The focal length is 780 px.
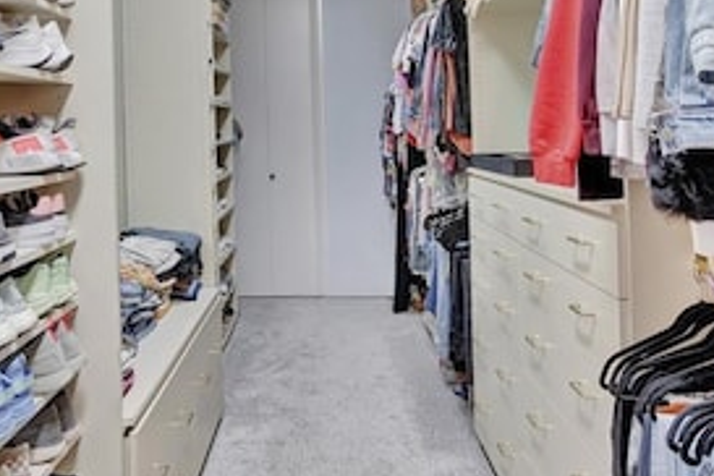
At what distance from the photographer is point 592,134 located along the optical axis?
1.23 m

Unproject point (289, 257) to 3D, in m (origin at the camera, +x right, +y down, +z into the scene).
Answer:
(-0.46, 0.11, 5.31)

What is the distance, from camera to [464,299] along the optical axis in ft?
10.3

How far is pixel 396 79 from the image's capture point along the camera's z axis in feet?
14.1

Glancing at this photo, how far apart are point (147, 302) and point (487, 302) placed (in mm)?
1112

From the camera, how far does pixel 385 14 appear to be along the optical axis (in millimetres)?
5085

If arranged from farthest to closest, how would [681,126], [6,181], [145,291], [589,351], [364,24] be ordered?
[364,24]
[145,291]
[589,351]
[6,181]
[681,126]

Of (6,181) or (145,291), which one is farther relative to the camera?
(145,291)

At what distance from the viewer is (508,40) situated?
258cm

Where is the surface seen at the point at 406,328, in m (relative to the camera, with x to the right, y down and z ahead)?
(0.28, 0.48, 4.53)

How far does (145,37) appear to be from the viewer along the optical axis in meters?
3.29

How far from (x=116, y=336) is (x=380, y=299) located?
3.58 m

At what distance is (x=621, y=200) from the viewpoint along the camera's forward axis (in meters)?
1.41

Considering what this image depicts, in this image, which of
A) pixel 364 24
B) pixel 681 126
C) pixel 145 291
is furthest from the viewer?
pixel 364 24

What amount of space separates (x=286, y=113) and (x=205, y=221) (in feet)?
6.19

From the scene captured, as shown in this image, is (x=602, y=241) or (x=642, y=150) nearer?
(x=642, y=150)

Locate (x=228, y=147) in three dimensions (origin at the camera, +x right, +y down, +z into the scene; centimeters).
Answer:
(-74, -53, 440)

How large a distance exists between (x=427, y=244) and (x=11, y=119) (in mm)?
2665

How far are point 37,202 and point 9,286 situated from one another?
0.21 m

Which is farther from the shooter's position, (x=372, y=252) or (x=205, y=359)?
(x=372, y=252)

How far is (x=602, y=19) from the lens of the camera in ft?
3.66

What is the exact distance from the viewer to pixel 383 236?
17.4ft

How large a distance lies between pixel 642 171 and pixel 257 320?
373 cm
